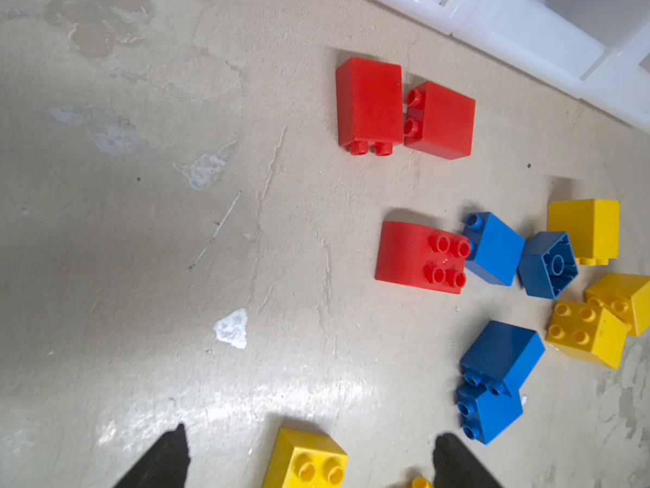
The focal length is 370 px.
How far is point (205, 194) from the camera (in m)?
0.166
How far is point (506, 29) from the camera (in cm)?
19.5
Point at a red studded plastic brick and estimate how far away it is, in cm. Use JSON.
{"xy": [422, 256], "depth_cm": 19.9}
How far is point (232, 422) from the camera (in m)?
0.174
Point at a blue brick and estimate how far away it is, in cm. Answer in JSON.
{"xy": [498, 245], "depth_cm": 23.0}
